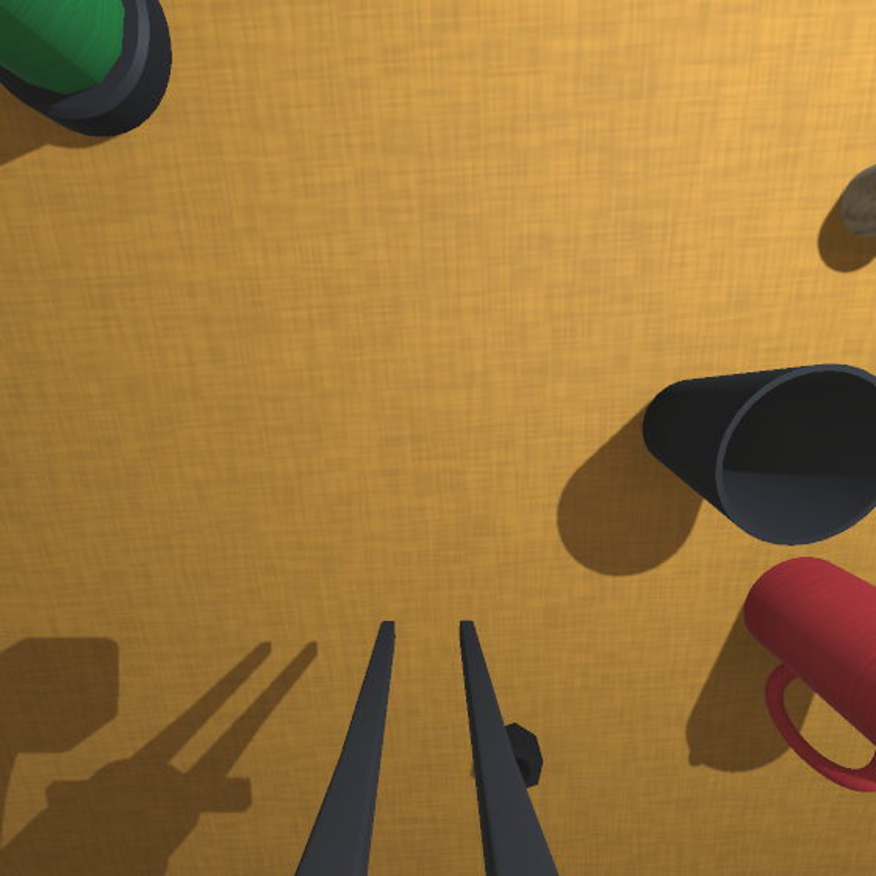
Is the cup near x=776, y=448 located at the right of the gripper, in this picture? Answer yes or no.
yes
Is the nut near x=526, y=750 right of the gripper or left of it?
right
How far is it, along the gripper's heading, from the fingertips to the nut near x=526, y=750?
11.8cm
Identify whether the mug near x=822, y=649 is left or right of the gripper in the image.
right
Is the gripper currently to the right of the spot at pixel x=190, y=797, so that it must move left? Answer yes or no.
yes
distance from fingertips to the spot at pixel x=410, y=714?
22.5cm
